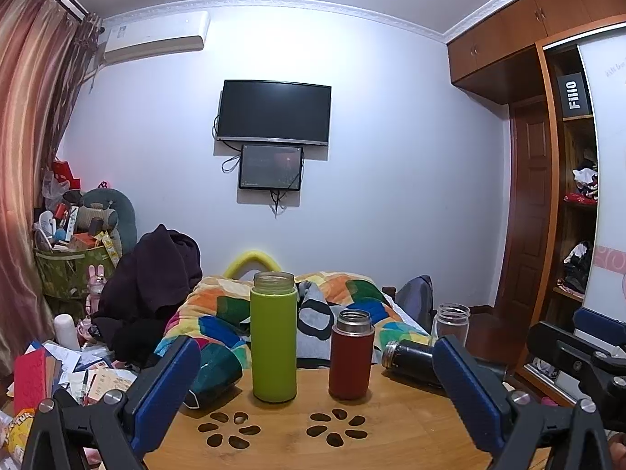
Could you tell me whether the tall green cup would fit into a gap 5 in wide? Yes.
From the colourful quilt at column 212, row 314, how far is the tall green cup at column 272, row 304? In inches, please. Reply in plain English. Close to 23.2 in.
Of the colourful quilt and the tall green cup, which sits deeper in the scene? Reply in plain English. The colourful quilt is farther.
